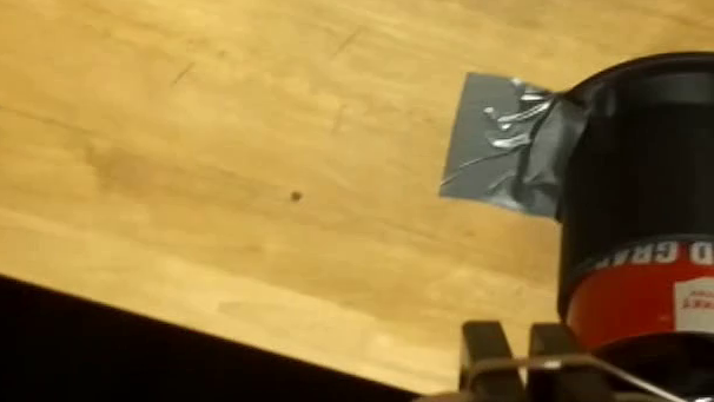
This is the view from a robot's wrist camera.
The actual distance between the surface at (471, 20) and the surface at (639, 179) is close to 0.075 metres.
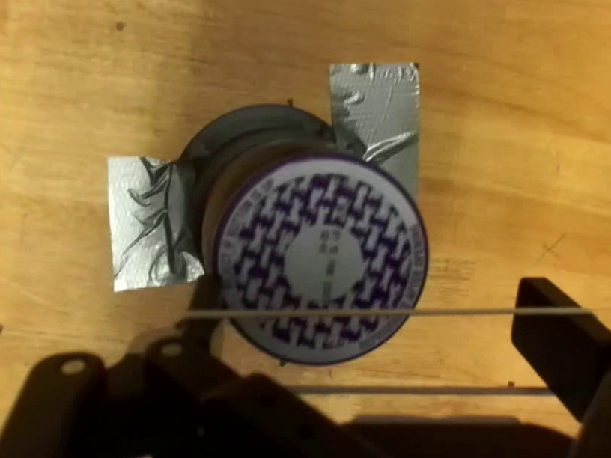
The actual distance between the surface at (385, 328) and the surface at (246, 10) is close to 0.182 metres.
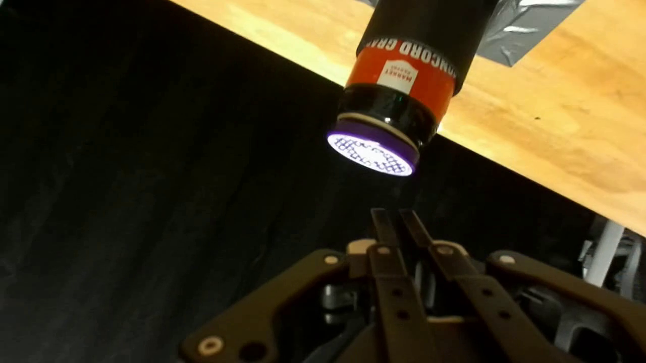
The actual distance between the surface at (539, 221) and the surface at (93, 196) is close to 1.034 metres.
